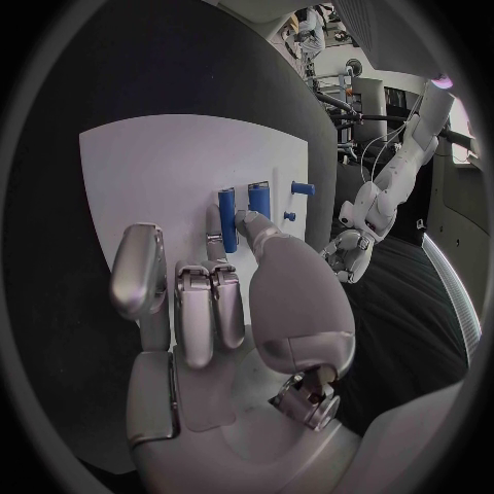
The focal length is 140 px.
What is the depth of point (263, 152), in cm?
18.3
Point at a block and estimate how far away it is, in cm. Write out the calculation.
Position in the image: (258, 199)
Opposite edges: (249, 200), (270, 200)
Size in the image = 270 - 249 = 21 px
Actual size ≈ 2.5 cm
Distance = focal length * actual size / size in the image = 140 * 2.5 / 21 = 16.7 cm
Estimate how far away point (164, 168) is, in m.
0.101
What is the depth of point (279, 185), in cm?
21.5
